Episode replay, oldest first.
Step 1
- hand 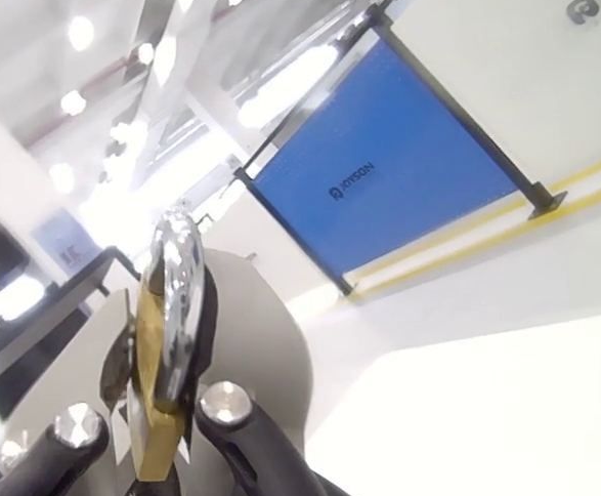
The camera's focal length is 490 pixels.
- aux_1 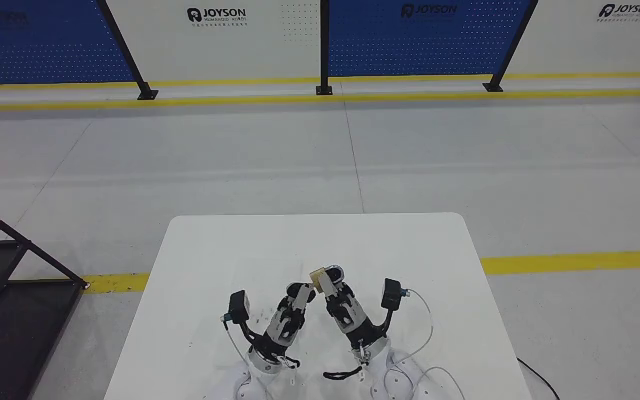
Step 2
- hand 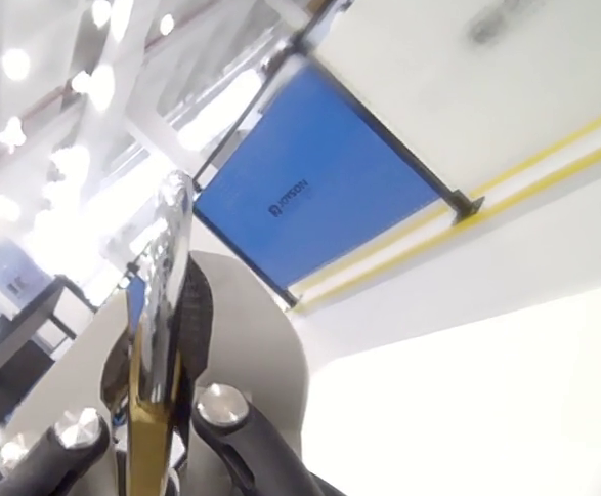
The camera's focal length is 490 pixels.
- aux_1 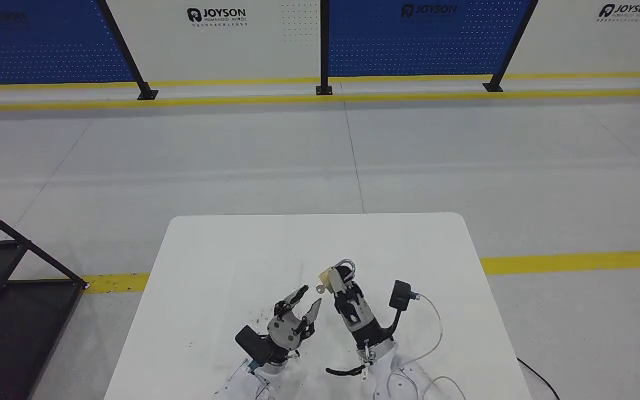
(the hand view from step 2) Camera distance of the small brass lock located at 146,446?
Roughly 0.10 meters from the viewpoint.

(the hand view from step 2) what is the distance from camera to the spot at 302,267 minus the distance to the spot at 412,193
0.56 meters behind.

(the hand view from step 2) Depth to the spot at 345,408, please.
About 0.61 meters.

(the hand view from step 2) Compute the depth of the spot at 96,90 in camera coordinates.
Looks like 5.37 meters.

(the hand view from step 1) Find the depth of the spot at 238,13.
Roughly 6.31 meters.

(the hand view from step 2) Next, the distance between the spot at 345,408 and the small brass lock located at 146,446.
It comes to 0.54 meters.

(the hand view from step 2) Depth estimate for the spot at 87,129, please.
Looks like 5.61 meters.

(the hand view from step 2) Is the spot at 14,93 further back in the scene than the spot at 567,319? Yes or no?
yes

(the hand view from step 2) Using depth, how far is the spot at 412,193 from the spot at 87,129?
roughly 4.40 meters

